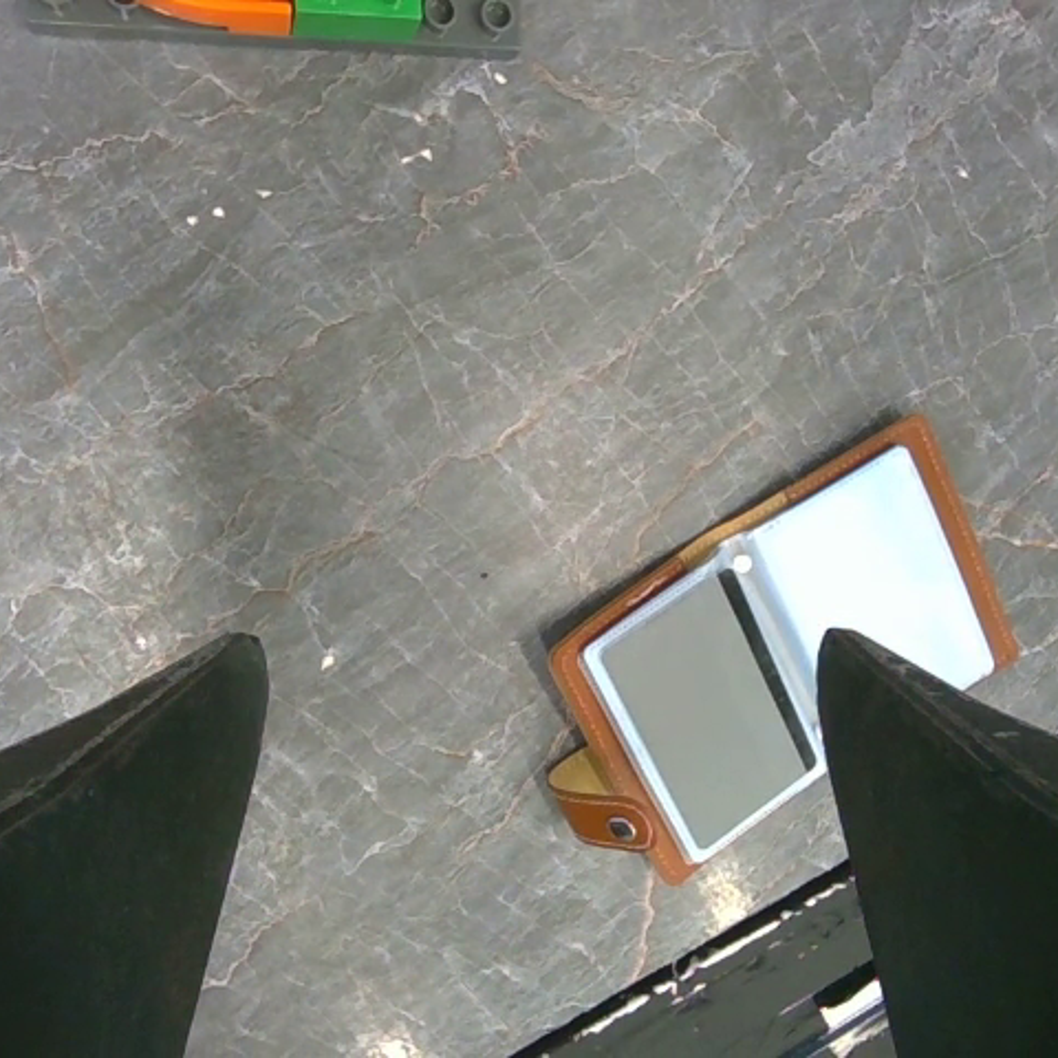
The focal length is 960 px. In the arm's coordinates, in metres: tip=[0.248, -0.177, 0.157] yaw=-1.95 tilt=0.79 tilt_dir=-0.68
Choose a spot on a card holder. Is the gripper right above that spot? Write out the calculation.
Card holder: at (616, 821)
Spot straight below the gripper: (402, 530)
Offset right in the picture ~ 0.064 m
Offset up in the picture ~ -0.097 m
Picture right, in the arm's axes = (cos(yaw), sin(yaw)) = (cos(-1.95), sin(-1.95)) = (-0.370, -0.929)
Picture up, in the arm's axes = (-sin(yaw), cos(yaw)) = (0.929, -0.370)
Move = offset right * picture right + offset up * picture up = 0.064 * (-0.370, -0.929) + (-0.097) * (0.929, -0.370) = (-0.114, -0.024) m
Target = tip + move = (0.248, -0.177) + (-0.114, -0.024) = (0.134, -0.201) m
Distance to move = sqrt((-0.114)**2 + (-0.024)**2) = 0.116 m
Lined up (within 0.02 m)? 0.116 >= 0.02, so no
